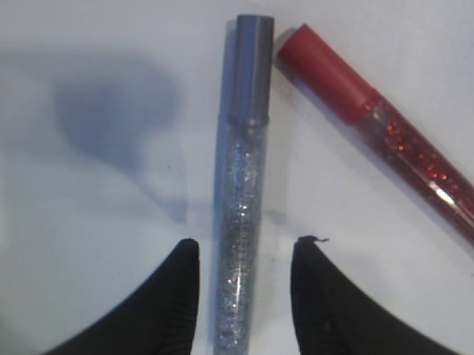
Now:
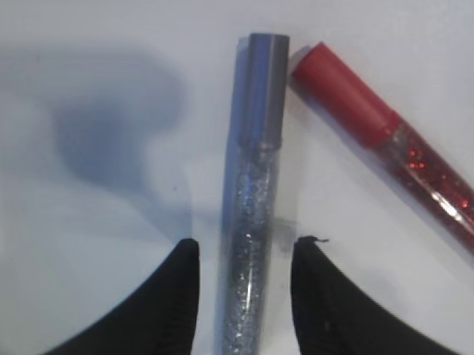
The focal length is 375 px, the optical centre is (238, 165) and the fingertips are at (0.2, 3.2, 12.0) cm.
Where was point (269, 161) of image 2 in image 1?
[257, 137]
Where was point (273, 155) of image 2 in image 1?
[261, 132]
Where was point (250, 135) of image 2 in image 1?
[239, 112]
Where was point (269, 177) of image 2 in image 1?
[257, 152]
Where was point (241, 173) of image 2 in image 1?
[231, 149]
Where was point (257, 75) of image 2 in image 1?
[244, 54]
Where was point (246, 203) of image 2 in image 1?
[236, 178]
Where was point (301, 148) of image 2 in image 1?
[287, 126]
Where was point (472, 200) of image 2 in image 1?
[449, 172]
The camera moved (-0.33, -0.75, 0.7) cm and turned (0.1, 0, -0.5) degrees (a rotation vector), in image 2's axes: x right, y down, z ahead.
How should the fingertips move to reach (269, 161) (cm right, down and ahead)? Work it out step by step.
Same point in image 1: (257, 137)
Lens distortion: small
With the camera's turn undone = (257, 137) rotated by (-0.1, 0, 0.5) degrees = (257, 138)
Parallax in y = 138 − 161 = -23 px
Pixels from centre = 138 − 165 = -27 px
Depth = (focal length × move down − pixels from centre × move ahead) ÷ parallax = (375 × (-0.75) − (-27) × 0.7) ÷ (-23) = (-281.25 − (-18.9)) ÷ (-23) = -262.35 ÷ (-23) = 11.4 cm
Right of the camera = (x − centre x) × depth ÷ focal length = (269 − 238) × 11.4 ÷ 375 = 0.9 cm
Down from the camera = (y − centre y) × depth ÷ focal length = (161 − 165) × 11.4 ÷ 375 = -0.1 cm
From the fingertips = (right, down, depth) − fingertips = (0.9, -0.1, 11.4) − (0.2, 3.2, 12.0) = (0.7, -3.3, -0.6) cm
Would closing now pinch that exact spot? no
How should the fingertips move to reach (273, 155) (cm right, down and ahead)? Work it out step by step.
Same point in image 1: (261, 132)
Lens distortion: small
With the camera's turn undone = (261, 132) rotated by (-0.1, 0, 0.5) degrees = (261, 133)
Parallax in y = 133 − 155 = -22 px
Pixels from centre = 133 − 165 = -32 px
Depth = (focal length × move down − pixels from centre × move ahead) ÷ parallax = (375 × (-0.75) − (-32) × 0.7) ÷ (-22) = (-281.25 − (-22.4)) ÷ (-22) = -258.85 ÷ (-22) = 11.8 cm
Right of the camera = (x − centre x) × depth ÷ focal length = (273 − 238) × 11.8 ÷ 375 = 1.1 cm
Down from the camera = (y − centre y) × depth ÷ focal length = (155 − 165) × 11.8 ÷ 375 = -0.3 cm
From the fingertips = (right, down, depth) − fingertips = (1.1, -0.3, 11.8) − (0.2, 3.2, 12.0) = (0.9, -3.5, -0.2) cm
Would closing now pinch that exact spot? no
